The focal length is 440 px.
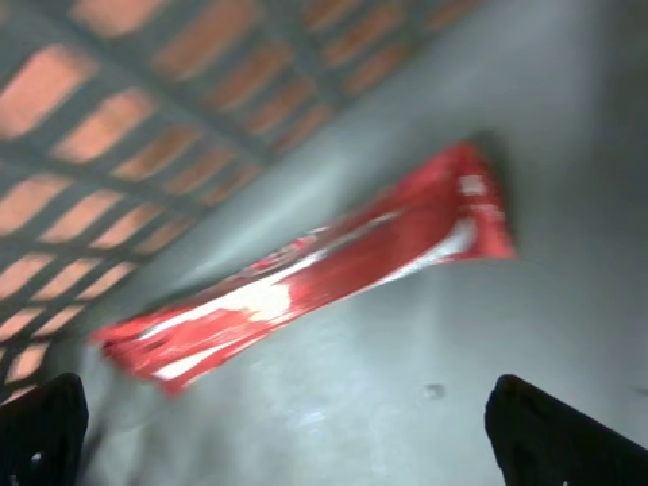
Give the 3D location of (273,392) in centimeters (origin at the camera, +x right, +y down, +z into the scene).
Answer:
(-2.3, 6.8, 19.9)

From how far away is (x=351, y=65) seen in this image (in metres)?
0.155

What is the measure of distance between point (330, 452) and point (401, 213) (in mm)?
109

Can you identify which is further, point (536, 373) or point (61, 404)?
point (536, 373)

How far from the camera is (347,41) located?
14.1cm

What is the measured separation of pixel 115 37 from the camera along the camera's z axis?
0.291 ft

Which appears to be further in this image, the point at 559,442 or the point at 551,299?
the point at 551,299

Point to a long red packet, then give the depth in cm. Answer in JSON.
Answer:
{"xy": [309, 263], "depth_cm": 18.3}

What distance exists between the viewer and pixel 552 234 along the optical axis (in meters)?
0.175

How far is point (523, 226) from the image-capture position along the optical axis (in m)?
0.177

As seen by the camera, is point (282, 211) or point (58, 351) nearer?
point (282, 211)

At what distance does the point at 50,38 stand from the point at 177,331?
0.133m

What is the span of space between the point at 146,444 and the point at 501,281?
18.5 centimetres

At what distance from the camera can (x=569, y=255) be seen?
6.84 inches

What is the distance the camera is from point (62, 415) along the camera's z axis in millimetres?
82

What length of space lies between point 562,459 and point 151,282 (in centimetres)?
18.1

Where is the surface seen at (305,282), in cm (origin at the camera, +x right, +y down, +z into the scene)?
(-0.8, 1.7, 18.3)

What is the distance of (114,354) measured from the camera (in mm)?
201
